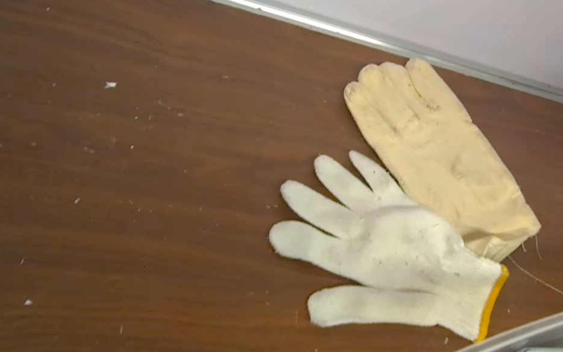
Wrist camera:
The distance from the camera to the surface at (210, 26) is 18.1 inches.
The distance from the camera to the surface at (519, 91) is 19.4 inches.
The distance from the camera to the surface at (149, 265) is 12.9 inches.
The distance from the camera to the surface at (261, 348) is 12.0 inches.
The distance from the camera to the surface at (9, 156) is 14.1 inches.
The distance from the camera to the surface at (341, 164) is 15.5 inches.
